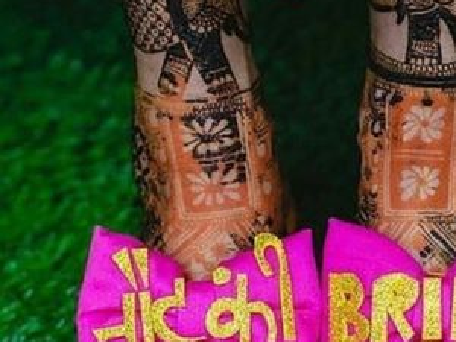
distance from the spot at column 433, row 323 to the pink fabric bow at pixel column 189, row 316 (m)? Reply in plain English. ~0.100 meters
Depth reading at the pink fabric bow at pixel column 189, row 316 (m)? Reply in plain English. About 0.972 meters from the camera.
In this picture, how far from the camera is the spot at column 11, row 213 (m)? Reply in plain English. The camera is 1.151 meters from the spot at column 11, row 213.
